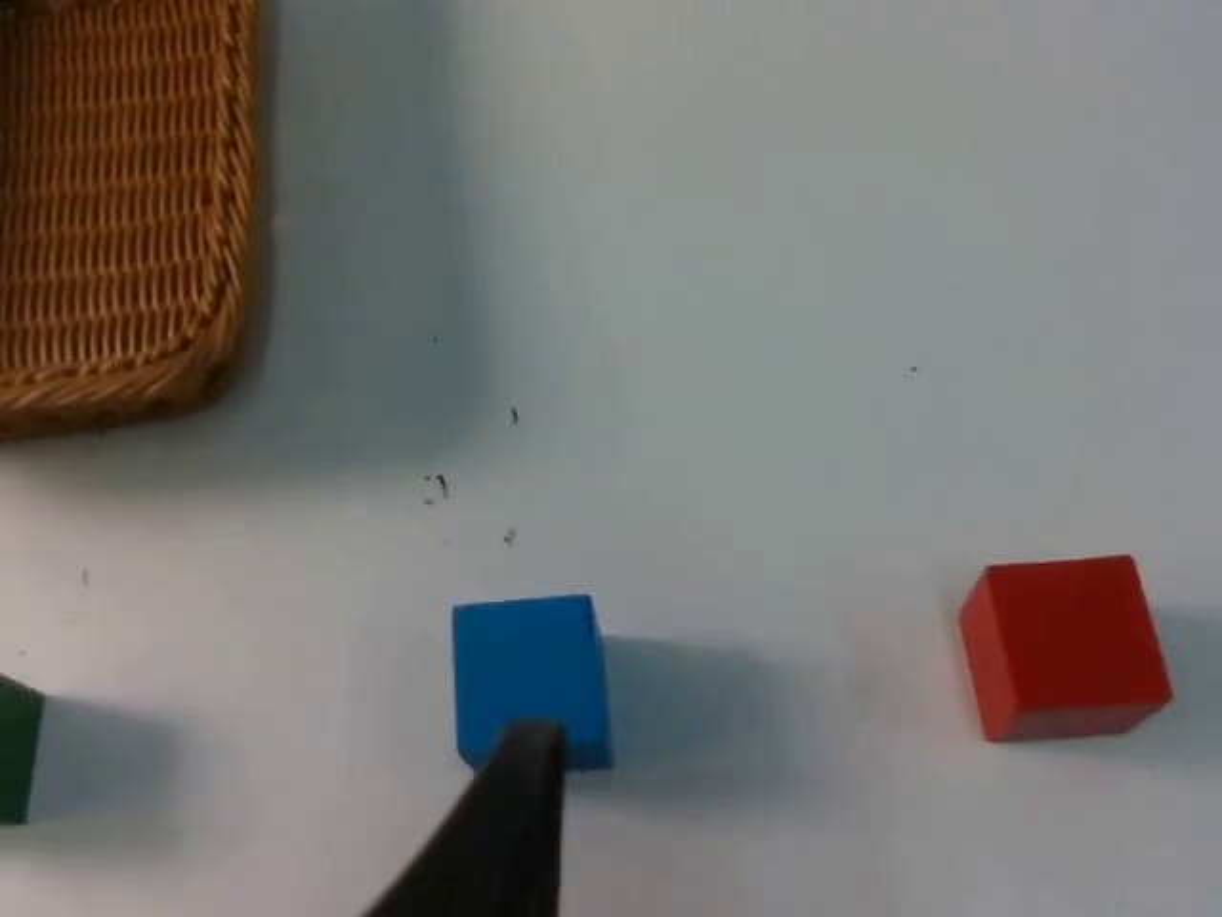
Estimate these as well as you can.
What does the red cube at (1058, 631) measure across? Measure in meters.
0.062 meters

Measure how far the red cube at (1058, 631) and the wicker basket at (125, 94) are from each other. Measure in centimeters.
48.8 centimeters

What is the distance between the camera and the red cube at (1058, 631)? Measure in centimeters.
37.6 centimeters

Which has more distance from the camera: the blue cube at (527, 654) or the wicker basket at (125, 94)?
The wicker basket

